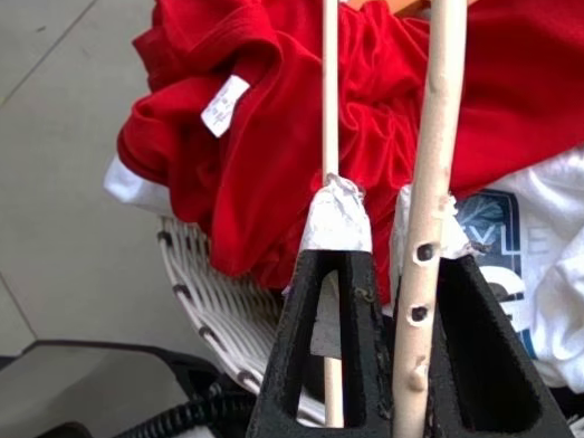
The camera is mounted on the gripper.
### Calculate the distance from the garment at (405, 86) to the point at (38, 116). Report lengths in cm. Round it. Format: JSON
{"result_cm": 78}

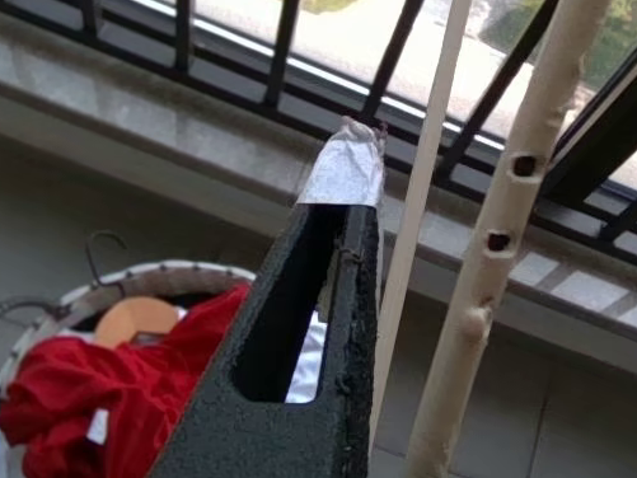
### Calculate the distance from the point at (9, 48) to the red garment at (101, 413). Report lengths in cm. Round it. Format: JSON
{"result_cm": 56}

